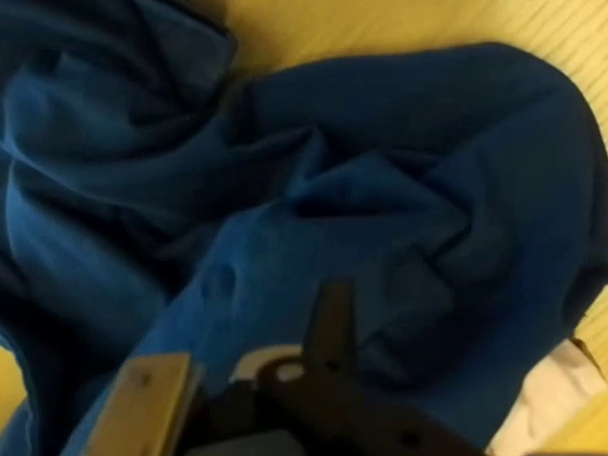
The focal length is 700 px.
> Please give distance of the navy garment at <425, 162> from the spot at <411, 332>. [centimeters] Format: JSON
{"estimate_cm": 7.3}
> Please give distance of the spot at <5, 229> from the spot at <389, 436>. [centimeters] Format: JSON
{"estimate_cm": 29.2}
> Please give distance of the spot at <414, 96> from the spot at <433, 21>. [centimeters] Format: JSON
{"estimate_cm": 3.4}
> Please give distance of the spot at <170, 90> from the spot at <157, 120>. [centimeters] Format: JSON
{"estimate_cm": 1.6}
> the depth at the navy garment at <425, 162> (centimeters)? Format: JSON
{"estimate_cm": 29.5}
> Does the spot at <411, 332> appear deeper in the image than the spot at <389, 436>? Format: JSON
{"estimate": true}
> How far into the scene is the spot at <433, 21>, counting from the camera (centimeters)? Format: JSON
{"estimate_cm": 30.2}
